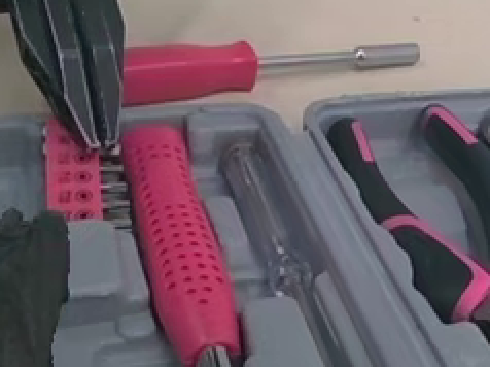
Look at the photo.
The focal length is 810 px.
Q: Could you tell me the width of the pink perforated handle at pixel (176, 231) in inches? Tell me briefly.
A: The pink perforated handle at pixel (176, 231) measures 1 inch across.
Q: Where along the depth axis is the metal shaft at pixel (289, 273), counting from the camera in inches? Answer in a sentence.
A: From the viewpoint of this photo, the metal shaft at pixel (289, 273) is 9 inches away.
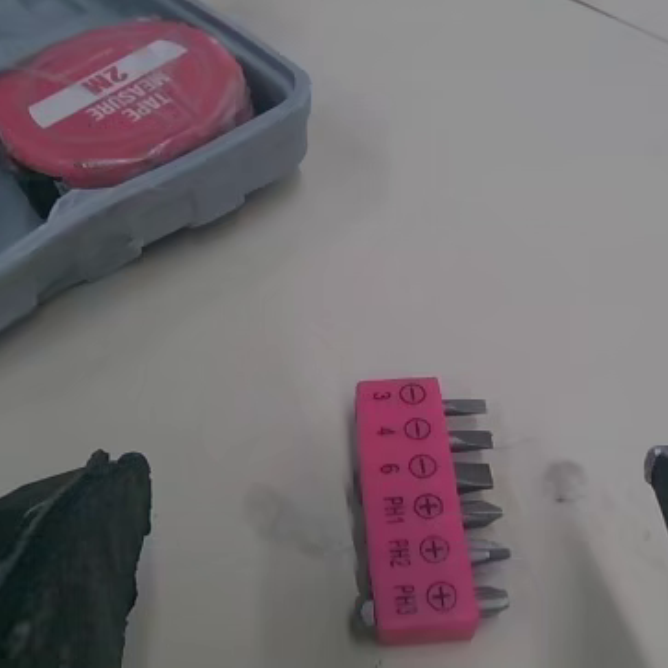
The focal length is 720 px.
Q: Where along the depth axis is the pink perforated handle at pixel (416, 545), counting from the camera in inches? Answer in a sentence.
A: From the viewpoint of this photo, the pink perforated handle at pixel (416, 545) is 5 inches away.
